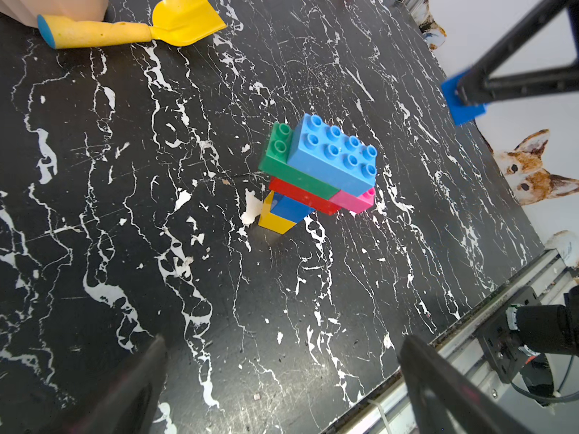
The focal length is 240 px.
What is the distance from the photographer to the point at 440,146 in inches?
19.85

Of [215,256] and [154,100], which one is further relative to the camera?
[154,100]

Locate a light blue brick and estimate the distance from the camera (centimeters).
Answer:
(333, 154), 16.3 centimeters

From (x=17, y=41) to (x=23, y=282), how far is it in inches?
8.82

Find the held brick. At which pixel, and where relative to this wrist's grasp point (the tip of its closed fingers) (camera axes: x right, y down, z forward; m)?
(465, 114), offset (0.126, -0.117, 0.076)

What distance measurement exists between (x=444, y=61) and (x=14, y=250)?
90.9cm

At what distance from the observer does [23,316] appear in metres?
0.173

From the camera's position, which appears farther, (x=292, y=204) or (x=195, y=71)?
(x=195, y=71)

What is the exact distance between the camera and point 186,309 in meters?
0.218

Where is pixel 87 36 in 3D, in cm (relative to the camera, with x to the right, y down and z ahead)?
(-20.4, -17.1, 23.7)

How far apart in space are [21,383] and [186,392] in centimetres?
10.7

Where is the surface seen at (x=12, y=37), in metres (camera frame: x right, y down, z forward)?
(-0.270, -0.165, 0.228)

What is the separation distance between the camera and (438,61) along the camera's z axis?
0.675 meters

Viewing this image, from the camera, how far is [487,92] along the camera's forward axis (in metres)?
0.160

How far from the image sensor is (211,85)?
30.9 centimetres

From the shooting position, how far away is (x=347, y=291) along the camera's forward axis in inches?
11.63

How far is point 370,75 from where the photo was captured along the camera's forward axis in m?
0.482

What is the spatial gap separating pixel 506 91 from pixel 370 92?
0.343 metres

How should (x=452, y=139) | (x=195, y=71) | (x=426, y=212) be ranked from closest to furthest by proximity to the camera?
(x=195, y=71) → (x=426, y=212) → (x=452, y=139)
